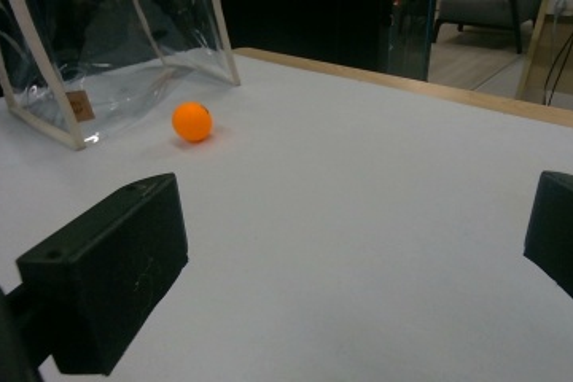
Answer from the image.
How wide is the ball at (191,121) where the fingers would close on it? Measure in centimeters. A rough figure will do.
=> For the ball at (191,121), the width is 4cm.
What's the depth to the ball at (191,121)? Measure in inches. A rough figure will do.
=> The range from the camera to the ball at (191,121) is 14in.
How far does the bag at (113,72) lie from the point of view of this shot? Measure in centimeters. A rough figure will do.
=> The range from the camera to the bag at (113,72) is 53cm.
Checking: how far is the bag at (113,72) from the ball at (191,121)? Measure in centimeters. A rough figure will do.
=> From the bag at (113,72) to the ball at (191,121) it is 29cm.
